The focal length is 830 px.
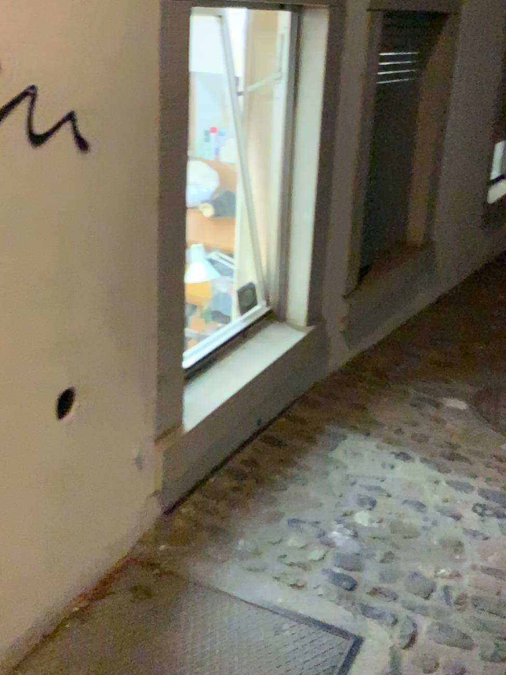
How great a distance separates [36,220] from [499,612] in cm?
150

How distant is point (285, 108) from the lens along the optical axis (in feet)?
9.51

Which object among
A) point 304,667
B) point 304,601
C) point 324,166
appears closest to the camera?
point 304,667

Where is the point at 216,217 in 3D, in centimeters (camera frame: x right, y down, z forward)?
(-14, -46, 317)

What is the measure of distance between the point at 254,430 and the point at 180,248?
37.0 inches

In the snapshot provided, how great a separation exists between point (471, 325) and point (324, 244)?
4.77 feet

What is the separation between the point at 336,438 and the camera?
302 centimetres

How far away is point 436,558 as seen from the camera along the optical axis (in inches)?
93.0

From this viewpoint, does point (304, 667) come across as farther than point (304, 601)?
No

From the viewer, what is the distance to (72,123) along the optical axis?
169 cm

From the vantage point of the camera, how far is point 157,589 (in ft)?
6.91

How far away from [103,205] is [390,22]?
7.50ft

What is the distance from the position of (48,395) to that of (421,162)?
3.01 meters

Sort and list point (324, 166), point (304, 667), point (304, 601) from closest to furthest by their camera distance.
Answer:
point (304, 667)
point (304, 601)
point (324, 166)

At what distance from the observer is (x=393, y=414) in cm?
327

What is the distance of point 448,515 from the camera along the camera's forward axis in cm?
259

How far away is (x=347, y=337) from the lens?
3693 millimetres

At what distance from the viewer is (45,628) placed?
1.94 metres

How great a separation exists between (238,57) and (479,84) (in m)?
2.25

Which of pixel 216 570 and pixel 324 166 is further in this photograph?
pixel 324 166

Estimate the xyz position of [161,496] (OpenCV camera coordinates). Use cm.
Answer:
(-26, 45, 241)

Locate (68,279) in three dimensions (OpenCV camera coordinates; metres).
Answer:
(-0.40, -0.13, 1.81)
